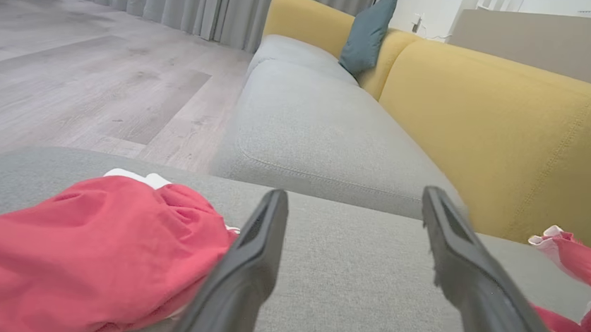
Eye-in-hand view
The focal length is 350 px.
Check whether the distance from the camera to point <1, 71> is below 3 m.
Yes
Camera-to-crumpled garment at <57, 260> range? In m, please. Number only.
0.21
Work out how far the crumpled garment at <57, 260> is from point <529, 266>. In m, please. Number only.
0.56
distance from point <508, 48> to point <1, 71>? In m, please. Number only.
2.00
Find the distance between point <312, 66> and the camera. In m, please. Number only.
1.69
